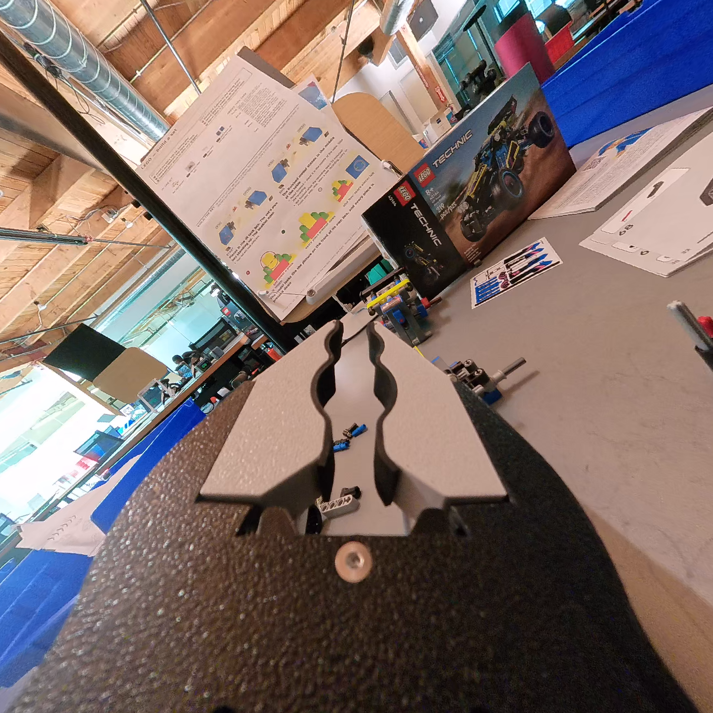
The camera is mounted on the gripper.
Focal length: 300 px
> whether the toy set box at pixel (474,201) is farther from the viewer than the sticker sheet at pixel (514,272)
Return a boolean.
True
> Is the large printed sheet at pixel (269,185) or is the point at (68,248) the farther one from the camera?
The point at (68,248)
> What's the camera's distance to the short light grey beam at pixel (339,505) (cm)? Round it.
21cm
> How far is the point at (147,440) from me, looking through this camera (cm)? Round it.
56cm
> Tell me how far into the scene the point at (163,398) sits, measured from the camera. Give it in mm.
2105mm
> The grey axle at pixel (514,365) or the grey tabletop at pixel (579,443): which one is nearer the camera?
The grey tabletop
